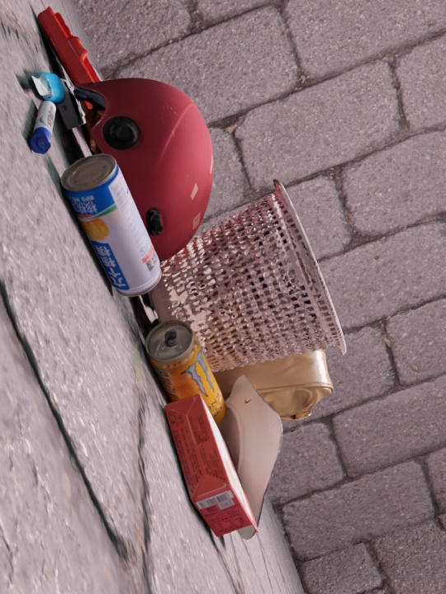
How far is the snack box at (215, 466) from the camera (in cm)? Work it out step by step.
Edges: (189, 397), (244, 537)
Physical size ≈ 15.9 cm
Size in pixels = √((244 − 189)² + (537 − 397)²) = 150 px
Focal length ≈ 760 px
Depth = focal length × physical size ÷ size in pixels = 760 × 15.9 ÷ 150 = 80.6 cm
